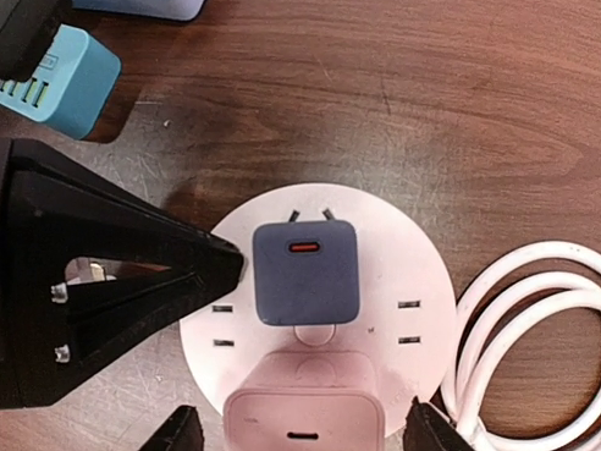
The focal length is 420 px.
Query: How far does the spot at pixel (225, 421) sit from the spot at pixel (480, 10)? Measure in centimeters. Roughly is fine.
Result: 20 centimeters.
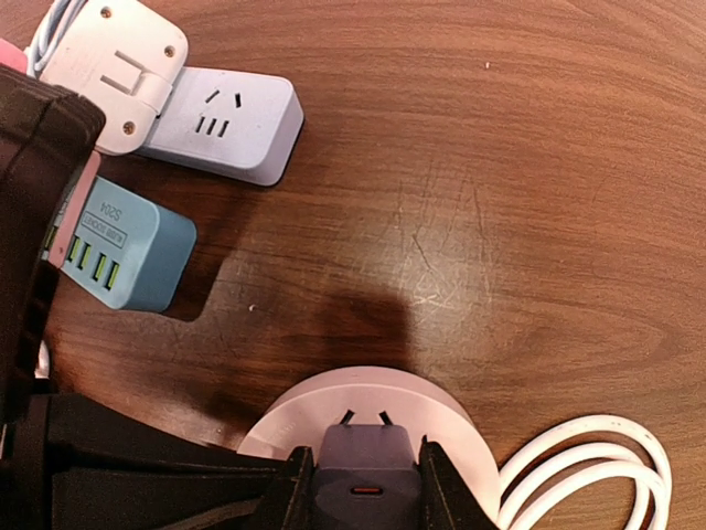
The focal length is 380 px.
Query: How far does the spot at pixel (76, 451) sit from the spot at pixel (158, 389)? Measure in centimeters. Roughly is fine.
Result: 10 centimeters.
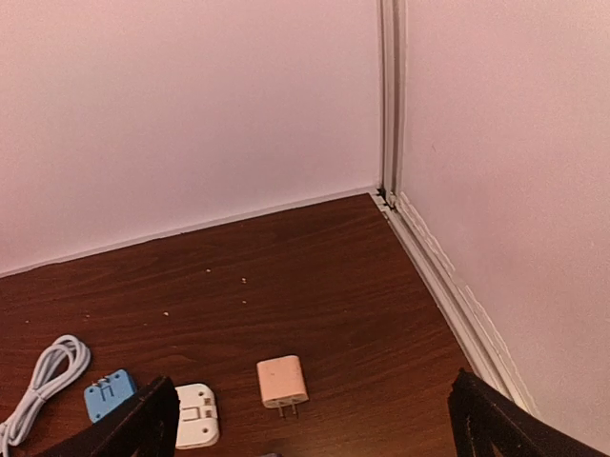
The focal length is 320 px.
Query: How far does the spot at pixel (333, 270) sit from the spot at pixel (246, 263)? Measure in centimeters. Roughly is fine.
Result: 12 centimeters.
